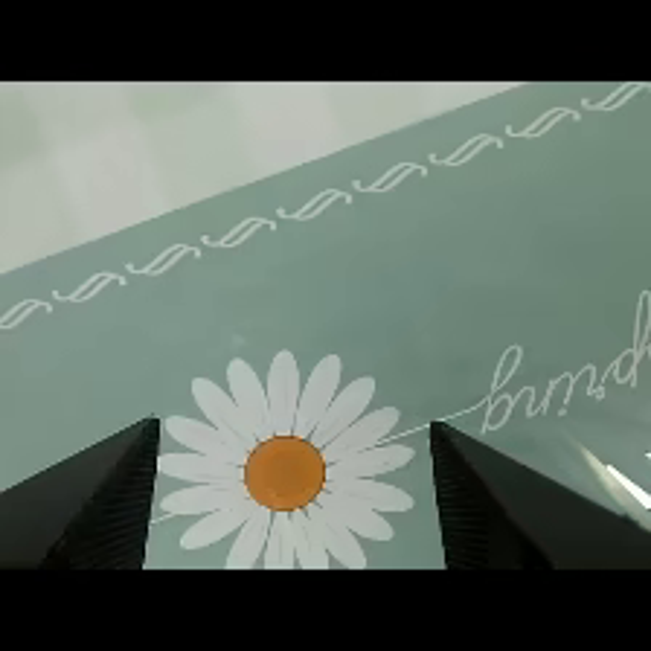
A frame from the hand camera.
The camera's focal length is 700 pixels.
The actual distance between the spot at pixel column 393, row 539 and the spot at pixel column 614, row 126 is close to 21.4 cm.
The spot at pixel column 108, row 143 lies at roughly 29.3 cm from the camera.
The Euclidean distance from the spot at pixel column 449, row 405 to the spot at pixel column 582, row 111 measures 14.3 cm.
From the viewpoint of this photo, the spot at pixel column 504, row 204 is 31.0 cm away.
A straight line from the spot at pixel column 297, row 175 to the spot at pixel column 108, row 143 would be 8.0 cm long.
